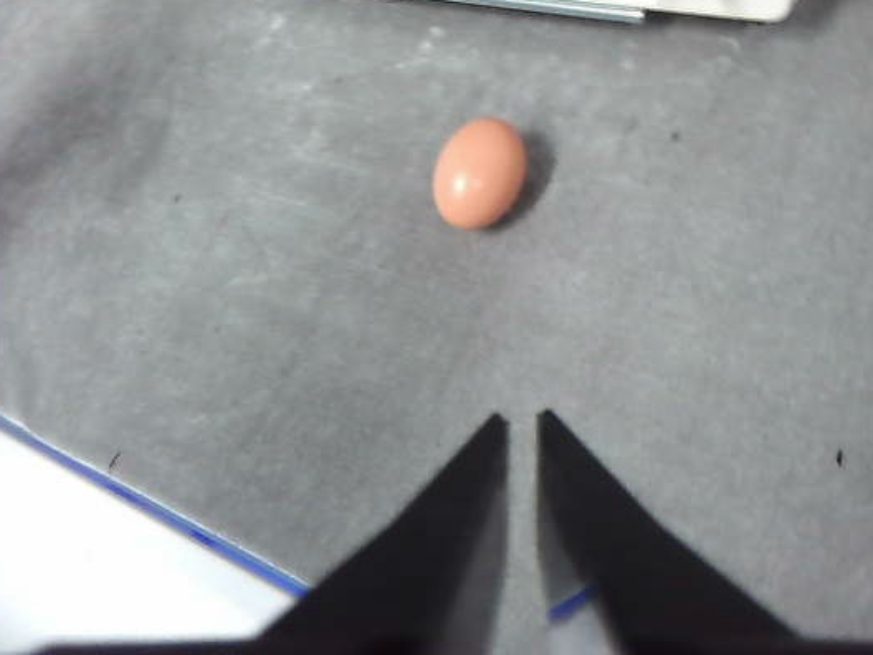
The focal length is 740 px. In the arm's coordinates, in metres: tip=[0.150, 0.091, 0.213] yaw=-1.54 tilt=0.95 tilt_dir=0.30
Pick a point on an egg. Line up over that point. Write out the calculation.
Egg: at (481, 166)
Spot straight below the gripper: (696, 583)
Offset right in the picture: about -0.074 m
Offset up in the picture: about 0.178 m
Picture right, in the arm's axes = (cos(yaw), sin(yaw)) = (cos(-1.54), sin(-1.54)) = (0.031, -1.000)
Picture up, in the arm's axes = (-sin(yaw), cos(yaw)) = (1.000, 0.031)
Move = offset right * picture right + offset up * picture up = -0.074 * (0.031, -1.000) + 0.178 * (1.000, 0.031) = (0.176, 0.080) m
Target = tip + move = (0.150, 0.091) + (0.176, 0.080) = (0.326, 0.171) m
Length of the move = sqrt(0.176^2 + 0.080^2) = 0.193 m
Lined up already (within 0.02 m)? 0.193 >= 0.02, so no
